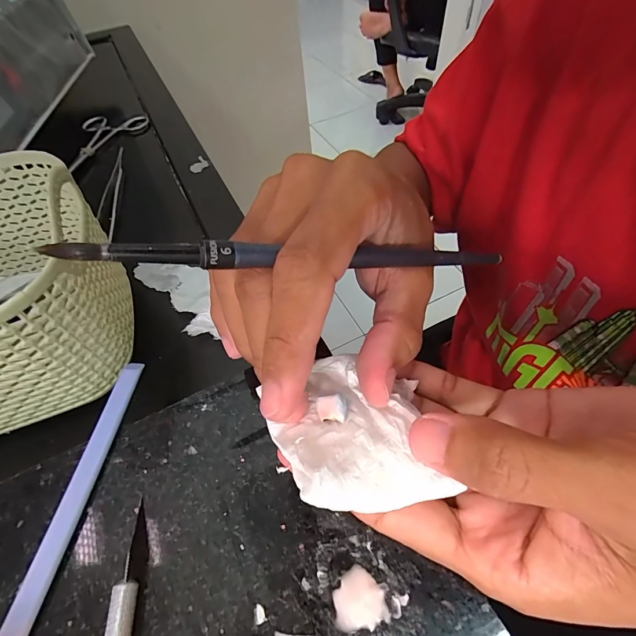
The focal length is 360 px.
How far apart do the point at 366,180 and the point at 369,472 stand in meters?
0.094

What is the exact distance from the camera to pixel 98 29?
541 mm

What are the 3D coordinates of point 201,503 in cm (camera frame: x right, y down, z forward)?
(-4.5, 7.3, 13.9)

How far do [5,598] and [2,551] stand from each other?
0.017m

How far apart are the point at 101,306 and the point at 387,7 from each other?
1.680 m

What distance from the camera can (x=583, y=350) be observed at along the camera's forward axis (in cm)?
23.3

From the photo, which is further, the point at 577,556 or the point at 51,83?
the point at 51,83

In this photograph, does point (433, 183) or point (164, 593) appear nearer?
point (164, 593)

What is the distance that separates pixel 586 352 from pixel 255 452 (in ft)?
0.722

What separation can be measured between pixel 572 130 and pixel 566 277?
85mm

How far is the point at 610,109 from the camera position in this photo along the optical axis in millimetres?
180

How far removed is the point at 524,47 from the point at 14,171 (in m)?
0.295

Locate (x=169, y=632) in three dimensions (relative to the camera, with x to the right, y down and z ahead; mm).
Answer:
(-49, 103, 117)

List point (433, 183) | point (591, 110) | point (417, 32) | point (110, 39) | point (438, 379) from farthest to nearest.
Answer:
point (417, 32), point (110, 39), point (433, 183), point (591, 110), point (438, 379)

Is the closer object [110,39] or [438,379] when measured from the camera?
[438,379]

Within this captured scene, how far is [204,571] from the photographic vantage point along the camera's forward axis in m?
0.126

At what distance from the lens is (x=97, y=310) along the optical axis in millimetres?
162

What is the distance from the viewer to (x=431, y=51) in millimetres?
1361

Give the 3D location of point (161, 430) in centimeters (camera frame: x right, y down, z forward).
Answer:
(-6.9, 5.0, 15.7)

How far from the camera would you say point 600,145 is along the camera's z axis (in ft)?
0.612

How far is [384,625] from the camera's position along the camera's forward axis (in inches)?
4.49

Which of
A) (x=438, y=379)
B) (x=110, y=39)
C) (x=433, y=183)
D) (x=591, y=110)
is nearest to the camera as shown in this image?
(x=438, y=379)

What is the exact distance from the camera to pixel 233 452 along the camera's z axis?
149 mm
